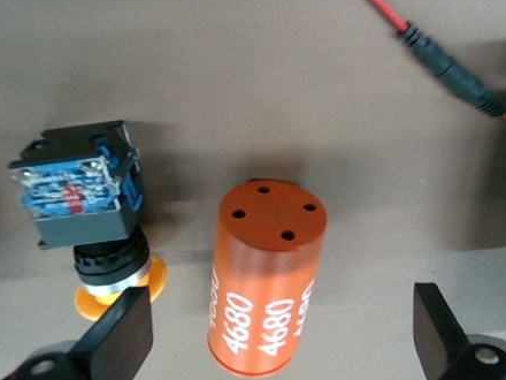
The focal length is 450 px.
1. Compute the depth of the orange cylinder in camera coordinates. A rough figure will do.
approximately 7 inches
